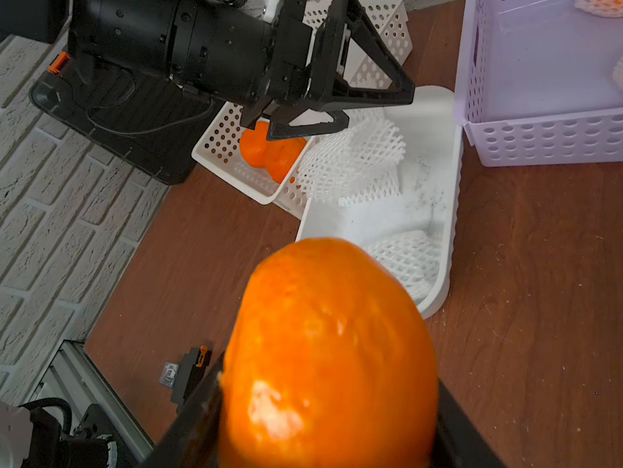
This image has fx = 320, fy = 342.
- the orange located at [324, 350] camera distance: 6.3cm
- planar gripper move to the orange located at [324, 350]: right 0.0cm, up 3.3cm
